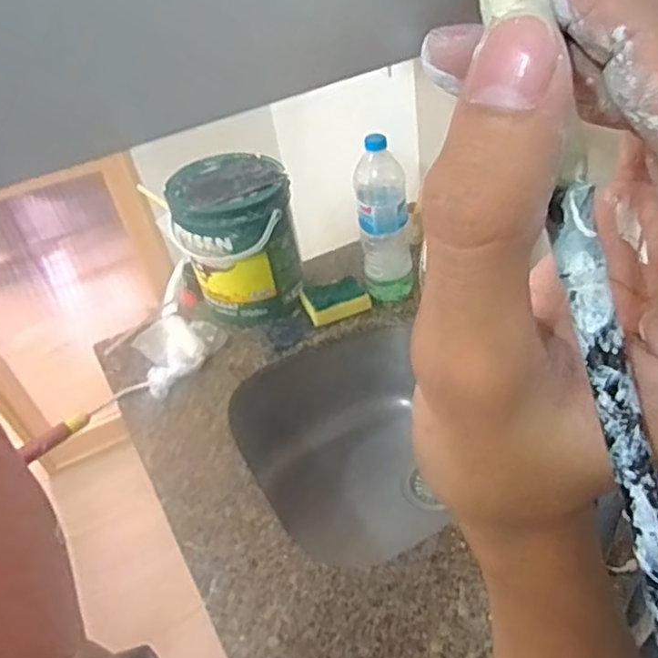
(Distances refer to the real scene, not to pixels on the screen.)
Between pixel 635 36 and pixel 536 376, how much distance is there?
5.8 centimetres

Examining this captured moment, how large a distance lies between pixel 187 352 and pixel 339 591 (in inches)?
17.57

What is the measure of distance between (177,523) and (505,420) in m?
0.76

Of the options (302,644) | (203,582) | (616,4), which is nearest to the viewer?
(616,4)

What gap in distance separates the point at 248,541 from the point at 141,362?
0.38 meters

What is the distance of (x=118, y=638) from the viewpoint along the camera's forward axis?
1651mm

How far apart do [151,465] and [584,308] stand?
2.801 feet

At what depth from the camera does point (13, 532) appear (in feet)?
0.54

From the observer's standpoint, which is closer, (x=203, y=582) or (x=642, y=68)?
(x=642, y=68)

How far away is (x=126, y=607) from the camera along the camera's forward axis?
171.0cm

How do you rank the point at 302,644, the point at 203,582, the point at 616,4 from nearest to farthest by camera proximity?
the point at 616,4 < the point at 302,644 < the point at 203,582

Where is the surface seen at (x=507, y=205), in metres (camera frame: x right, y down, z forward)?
(0.027, -0.018, 0.092)

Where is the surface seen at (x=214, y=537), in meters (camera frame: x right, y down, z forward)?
(-0.126, 0.249, 0.787)

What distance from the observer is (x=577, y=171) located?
3.92 inches

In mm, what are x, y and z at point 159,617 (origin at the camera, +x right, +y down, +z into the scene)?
(-397, 720, 1669)

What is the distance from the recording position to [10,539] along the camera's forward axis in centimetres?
16.4

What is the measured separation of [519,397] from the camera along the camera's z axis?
113 millimetres

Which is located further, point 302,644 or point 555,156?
point 302,644

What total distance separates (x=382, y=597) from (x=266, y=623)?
0.411ft

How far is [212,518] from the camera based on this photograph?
806 millimetres

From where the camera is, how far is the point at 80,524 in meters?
1.94

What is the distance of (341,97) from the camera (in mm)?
901

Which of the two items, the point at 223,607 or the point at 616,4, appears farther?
the point at 223,607
